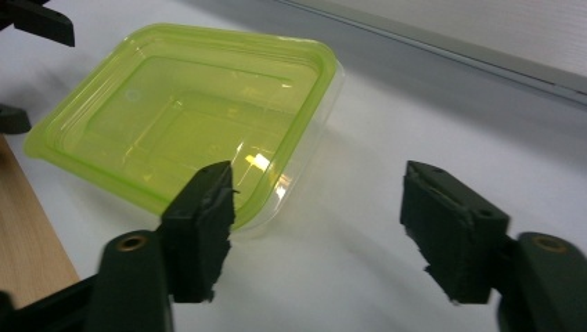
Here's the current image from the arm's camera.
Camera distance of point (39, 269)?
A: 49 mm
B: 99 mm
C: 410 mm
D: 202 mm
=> D
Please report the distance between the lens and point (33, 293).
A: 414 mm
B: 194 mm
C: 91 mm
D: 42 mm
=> B
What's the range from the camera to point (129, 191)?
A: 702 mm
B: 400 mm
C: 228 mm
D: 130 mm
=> D
